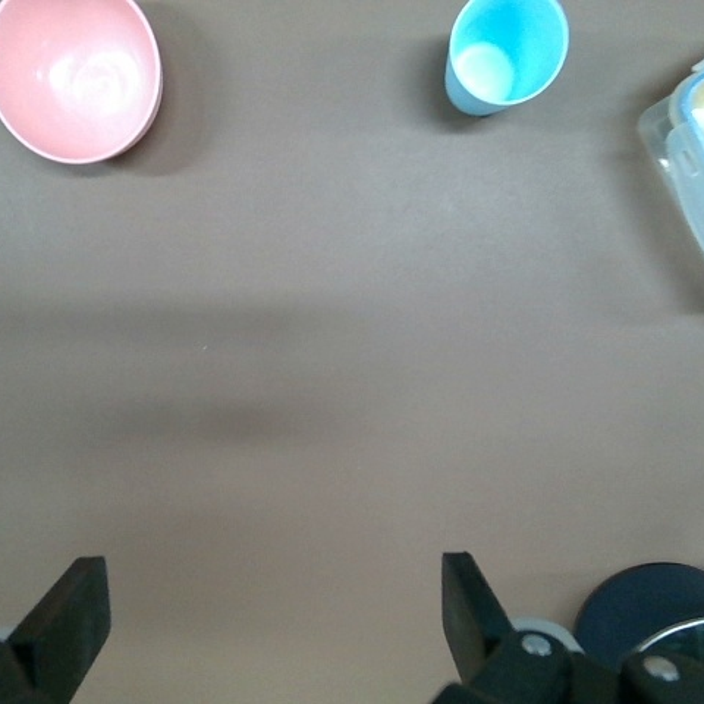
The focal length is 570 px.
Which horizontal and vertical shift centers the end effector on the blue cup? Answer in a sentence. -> Aligning the claw with the blue cup in the gripper's frame takes 16.3 cm to the right and 26.3 cm up.
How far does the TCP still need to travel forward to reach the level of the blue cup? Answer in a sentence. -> The forward offset of the blue cup from the gripper's fingertips along the gripper's pointing direction is 30.1 cm.
